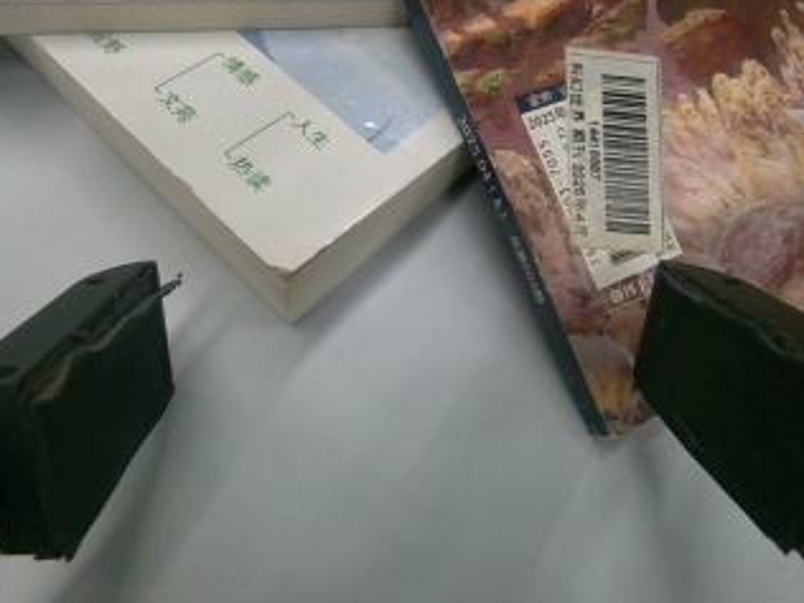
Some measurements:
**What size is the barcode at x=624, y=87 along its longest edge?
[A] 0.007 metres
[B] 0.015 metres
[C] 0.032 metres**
C

